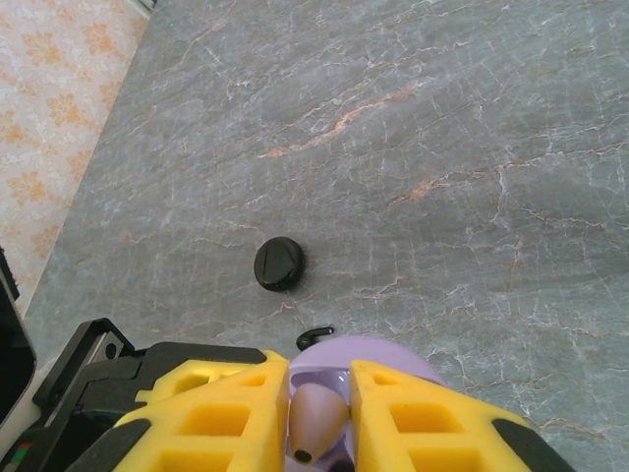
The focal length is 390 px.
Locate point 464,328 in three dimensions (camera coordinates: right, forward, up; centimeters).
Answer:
(10.0, 26.3, -6.6)

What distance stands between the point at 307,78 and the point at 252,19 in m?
0.16

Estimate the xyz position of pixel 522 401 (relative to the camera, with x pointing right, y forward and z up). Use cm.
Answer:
(12.5, 23.4, -10.4)

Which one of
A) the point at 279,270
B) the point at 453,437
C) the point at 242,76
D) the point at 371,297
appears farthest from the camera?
the point at 242,76

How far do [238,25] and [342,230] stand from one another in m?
0.36

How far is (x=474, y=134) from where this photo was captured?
0.995 feet

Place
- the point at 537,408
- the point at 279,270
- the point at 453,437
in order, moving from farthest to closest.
1. the point at 279,270
2. the point at 537,408
3. the point at 453,437

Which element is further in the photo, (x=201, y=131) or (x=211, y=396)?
(x=201, y=131)

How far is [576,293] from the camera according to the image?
23.7 cm

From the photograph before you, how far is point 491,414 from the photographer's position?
0.211ft

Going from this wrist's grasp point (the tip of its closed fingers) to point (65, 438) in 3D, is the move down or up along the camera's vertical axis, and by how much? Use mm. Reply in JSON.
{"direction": "down", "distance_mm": 24}

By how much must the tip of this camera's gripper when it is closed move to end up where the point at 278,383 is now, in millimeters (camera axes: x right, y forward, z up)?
(-8, -17, 5)

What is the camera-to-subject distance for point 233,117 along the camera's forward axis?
46.0 cm

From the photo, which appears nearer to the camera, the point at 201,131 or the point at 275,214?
the point at 275,214

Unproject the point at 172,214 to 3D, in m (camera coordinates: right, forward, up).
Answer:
(-0.175, 0.460, 0.022)

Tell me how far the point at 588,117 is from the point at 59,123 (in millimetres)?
731

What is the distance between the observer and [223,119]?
46.8 centimetres

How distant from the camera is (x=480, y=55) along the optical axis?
32.2 centimetres

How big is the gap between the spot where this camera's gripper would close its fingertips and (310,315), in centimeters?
23.5

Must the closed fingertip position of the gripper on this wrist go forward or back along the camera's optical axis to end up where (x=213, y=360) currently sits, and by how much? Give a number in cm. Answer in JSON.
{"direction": "forward", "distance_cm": 3.1}

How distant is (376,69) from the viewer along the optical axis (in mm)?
373

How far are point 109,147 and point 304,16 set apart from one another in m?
0.36

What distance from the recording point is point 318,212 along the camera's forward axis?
354 mm

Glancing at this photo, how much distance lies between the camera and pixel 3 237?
59.6 cm

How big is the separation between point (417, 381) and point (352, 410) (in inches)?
0.85

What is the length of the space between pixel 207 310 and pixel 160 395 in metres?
0.28

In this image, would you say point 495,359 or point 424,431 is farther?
point 495,359
